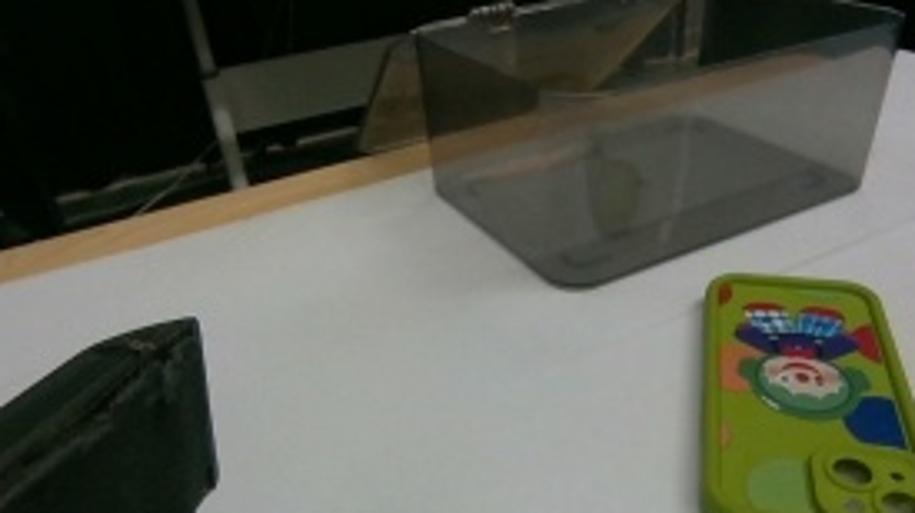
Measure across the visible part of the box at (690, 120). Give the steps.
Actual span ≈ 25.6 cm
Opposite edges: (435, 163), (882, 89)
Span in the image = sqrt((882 - 435)^2 + (163 - 89)^2) = 453 px
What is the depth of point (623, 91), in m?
0.313
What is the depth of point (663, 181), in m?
0.349
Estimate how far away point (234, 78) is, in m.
1.638
